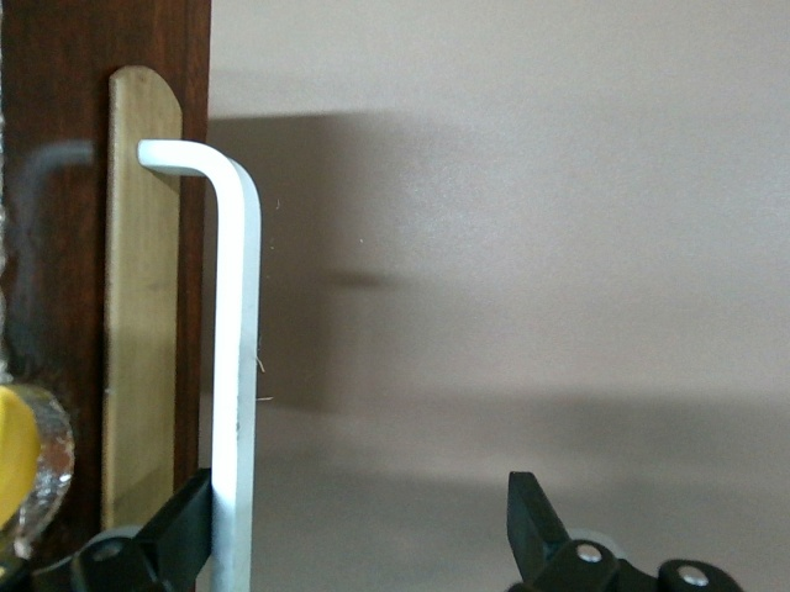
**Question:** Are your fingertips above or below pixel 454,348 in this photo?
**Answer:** The fingertips appear below pixel 454,348 in the photo.

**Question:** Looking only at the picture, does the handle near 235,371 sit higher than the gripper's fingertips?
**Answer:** Yes.

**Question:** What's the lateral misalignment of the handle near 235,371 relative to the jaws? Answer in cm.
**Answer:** Just about 3.4 cm to the left.

